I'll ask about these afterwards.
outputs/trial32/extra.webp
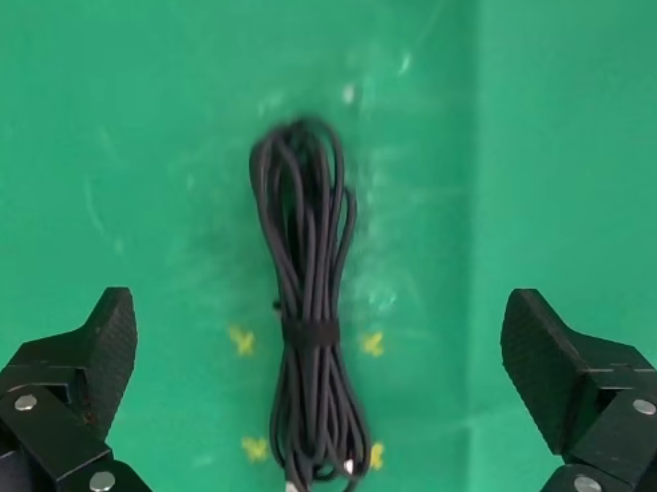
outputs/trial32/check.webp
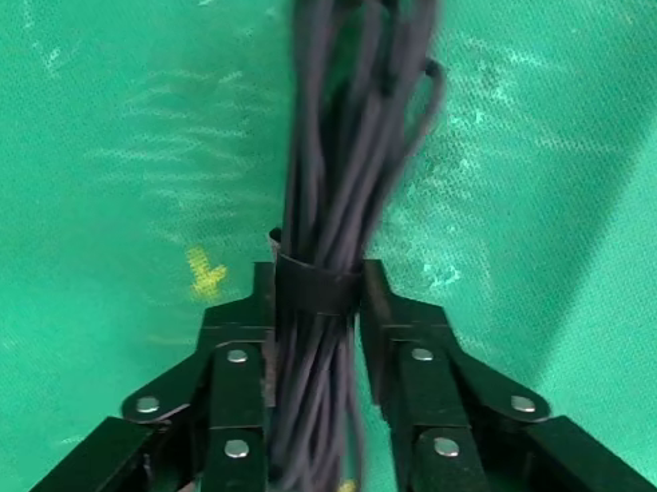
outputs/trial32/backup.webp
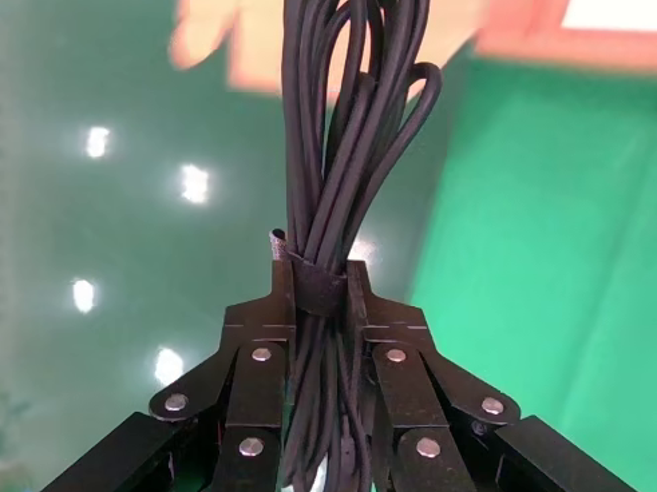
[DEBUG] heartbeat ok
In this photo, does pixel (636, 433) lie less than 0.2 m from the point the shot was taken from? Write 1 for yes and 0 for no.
0

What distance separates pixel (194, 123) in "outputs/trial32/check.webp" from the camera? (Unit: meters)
about 0.175 m

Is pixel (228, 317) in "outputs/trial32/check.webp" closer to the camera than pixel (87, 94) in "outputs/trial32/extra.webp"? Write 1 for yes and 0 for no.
1

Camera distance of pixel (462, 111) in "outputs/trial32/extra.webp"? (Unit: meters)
about 0.261 m

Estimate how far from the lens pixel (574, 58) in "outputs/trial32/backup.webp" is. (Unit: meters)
about 0.298 m

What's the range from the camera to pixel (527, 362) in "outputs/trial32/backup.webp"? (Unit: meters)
about 0.338 m

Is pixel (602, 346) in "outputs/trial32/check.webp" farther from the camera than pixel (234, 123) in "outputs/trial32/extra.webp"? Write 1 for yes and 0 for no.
0

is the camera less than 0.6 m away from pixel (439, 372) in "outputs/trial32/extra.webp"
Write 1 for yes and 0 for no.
1

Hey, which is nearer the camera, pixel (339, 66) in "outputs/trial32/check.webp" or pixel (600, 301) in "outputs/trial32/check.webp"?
pixel (339, 66) in "outputs/trial32/check.webp"

